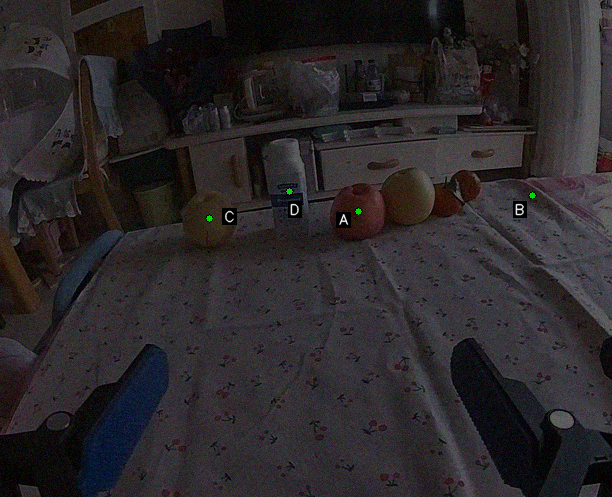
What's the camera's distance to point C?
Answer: The z-distance from the camera to point C is 47.8 centimetres.
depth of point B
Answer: Looking through the camera, point B is about 53.0 centimetres away.
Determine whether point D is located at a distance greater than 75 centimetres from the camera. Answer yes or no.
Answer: no
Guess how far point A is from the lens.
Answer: Seen from the camera, point A lies at a depth of 45.2 centimetres.
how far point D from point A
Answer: From point D to point A it is 9.5 centimetres.
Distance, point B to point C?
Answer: Going straight from point B to point C covers 54.3 centimetres.
